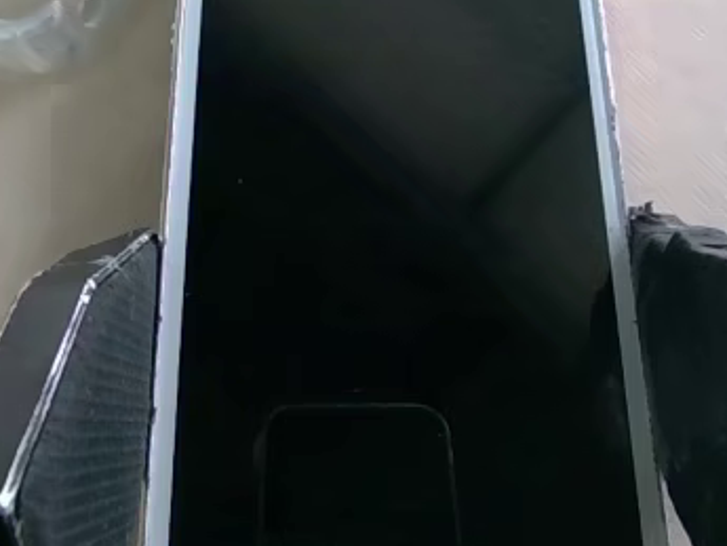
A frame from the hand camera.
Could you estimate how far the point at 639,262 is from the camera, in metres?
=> 0.100 metres
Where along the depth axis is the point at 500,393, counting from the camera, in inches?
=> 3.7 inches
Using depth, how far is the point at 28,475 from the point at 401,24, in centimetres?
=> 7.4 centimetres
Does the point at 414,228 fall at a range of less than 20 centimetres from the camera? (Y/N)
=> Y
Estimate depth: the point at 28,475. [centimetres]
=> 6.0 centimetres
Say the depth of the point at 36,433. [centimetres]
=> 6.1 centimetres
